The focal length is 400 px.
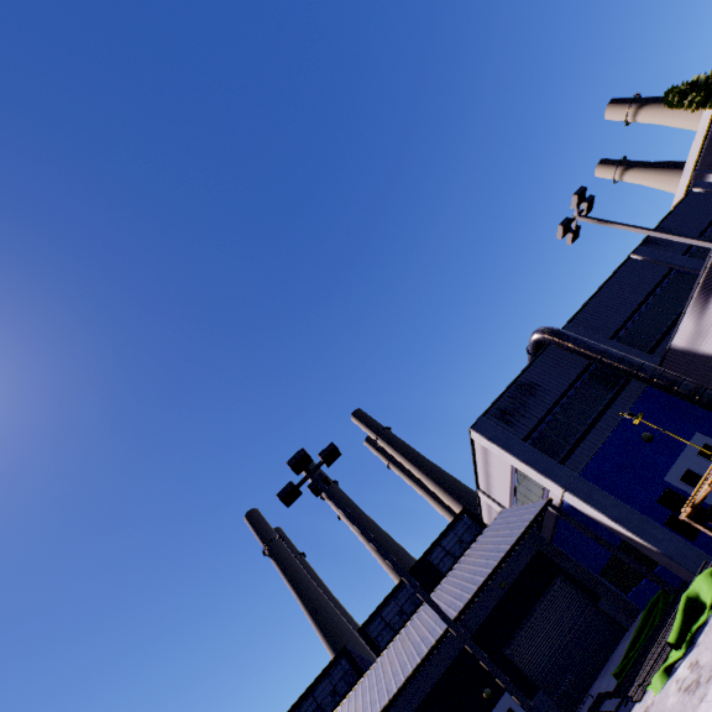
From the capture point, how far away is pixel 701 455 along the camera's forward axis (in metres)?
17.5

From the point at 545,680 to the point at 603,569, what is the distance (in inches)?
244

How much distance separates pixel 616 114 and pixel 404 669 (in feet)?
211

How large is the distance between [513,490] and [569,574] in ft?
17.2

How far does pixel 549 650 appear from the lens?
20.1 meters

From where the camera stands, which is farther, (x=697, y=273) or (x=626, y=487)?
(x=697, y=273)

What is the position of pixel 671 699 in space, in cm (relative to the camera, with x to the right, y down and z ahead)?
(797, 869, 1006)

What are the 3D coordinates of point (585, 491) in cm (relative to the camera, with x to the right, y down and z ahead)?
(996, 594, 1742)

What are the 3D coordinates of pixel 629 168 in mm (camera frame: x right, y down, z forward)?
(36865, -25078, 55298)

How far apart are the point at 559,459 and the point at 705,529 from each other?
6848 millimetres

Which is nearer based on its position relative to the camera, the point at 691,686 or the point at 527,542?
the point at 691,686

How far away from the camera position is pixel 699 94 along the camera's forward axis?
88.6 feet

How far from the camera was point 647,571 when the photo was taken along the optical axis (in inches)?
641

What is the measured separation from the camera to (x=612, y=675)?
14.8 meters

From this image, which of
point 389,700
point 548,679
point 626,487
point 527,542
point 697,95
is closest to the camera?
point 389,700

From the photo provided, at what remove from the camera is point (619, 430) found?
18.9m

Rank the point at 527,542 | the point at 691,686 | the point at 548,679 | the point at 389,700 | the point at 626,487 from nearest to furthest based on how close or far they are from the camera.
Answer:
the point at 691,686
the point at 389,700
the point at 626,487
the point at 548,679
the point at 527,542

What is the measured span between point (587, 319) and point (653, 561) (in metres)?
12.7

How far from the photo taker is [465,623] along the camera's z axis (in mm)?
21520

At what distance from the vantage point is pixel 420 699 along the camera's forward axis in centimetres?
1993

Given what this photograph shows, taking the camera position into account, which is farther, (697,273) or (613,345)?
(697,273)

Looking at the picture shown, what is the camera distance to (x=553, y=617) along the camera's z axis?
2098cm

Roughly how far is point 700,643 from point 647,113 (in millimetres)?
59544
